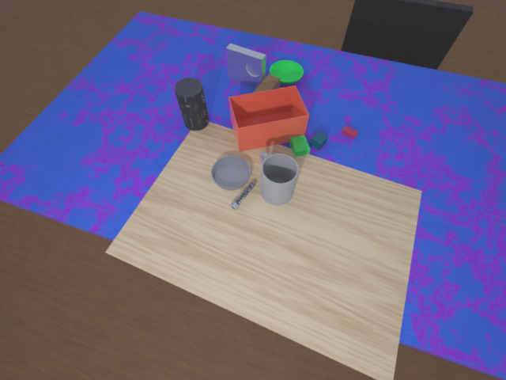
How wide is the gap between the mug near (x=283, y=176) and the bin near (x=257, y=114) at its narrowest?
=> ~60 mm
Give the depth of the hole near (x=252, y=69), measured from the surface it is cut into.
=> ~6 mm
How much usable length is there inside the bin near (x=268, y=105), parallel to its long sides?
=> ~168 mm
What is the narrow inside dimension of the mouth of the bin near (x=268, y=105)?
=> ~102 mm
